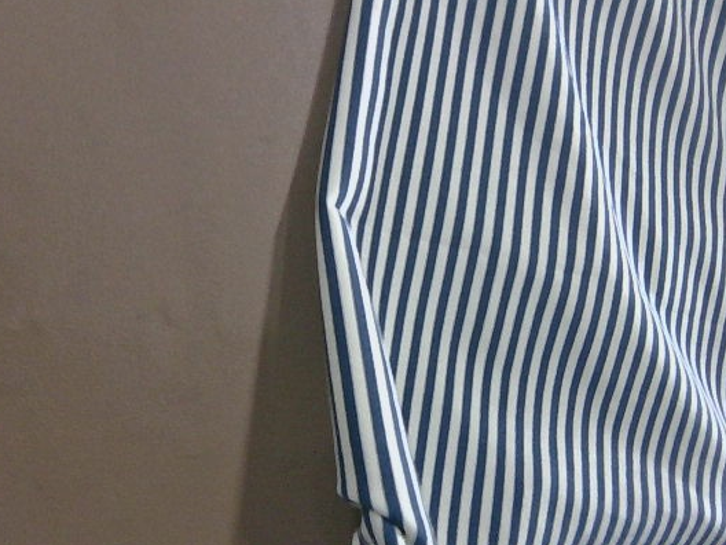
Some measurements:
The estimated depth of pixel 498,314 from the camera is 20.0 cm.
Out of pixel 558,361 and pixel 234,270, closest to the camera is pixel 234,270.
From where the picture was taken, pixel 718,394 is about 23.5 cm away.
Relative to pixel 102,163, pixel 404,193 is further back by 3.1 cm.
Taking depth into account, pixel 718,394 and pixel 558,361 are 7.4 cm apart.
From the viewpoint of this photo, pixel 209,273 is 17.0 cm away.
